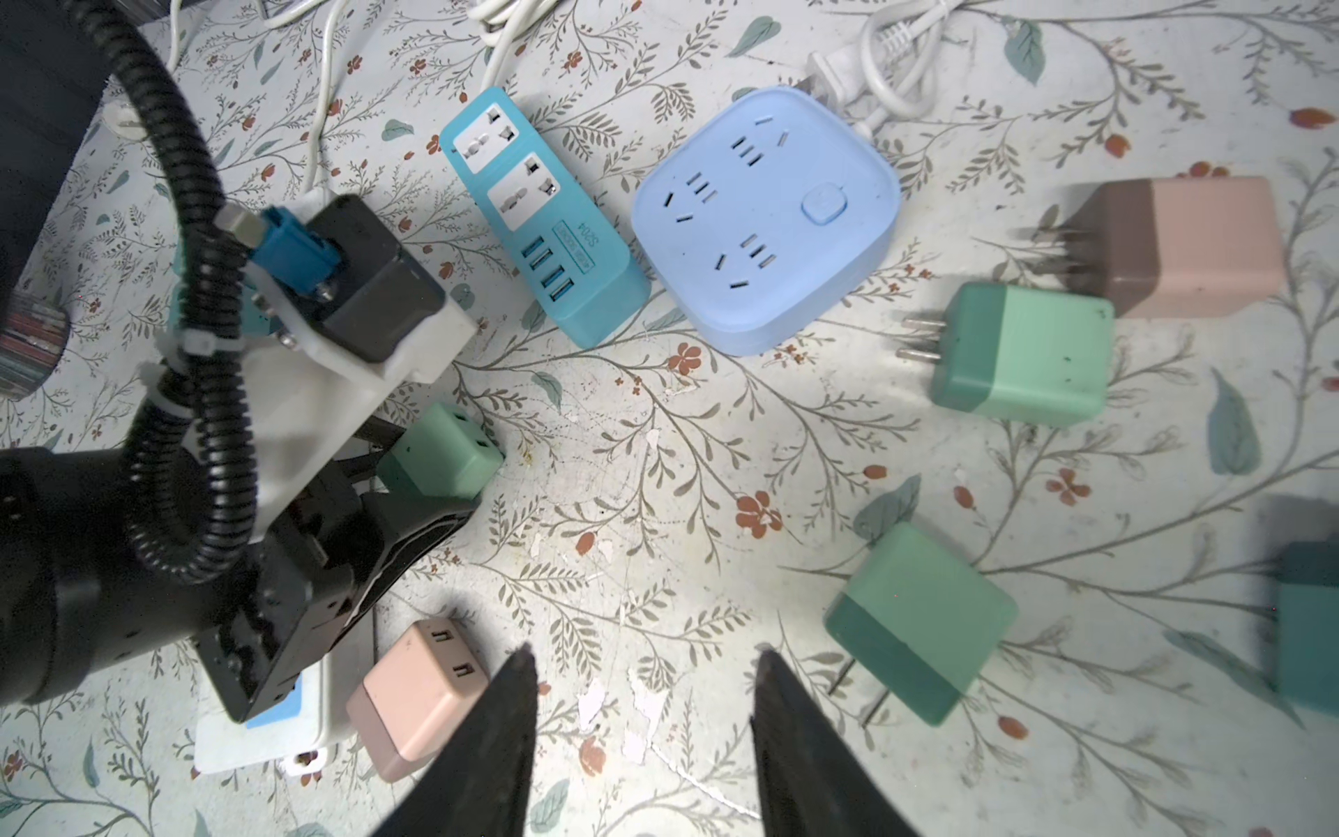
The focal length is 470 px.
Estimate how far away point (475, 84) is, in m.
0.332
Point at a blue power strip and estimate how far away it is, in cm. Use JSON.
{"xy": [588, 283], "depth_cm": 22.0}
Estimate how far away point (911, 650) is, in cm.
14.9
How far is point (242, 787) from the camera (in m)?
0.242
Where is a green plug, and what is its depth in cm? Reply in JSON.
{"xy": [1025, 341], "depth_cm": 16.2}
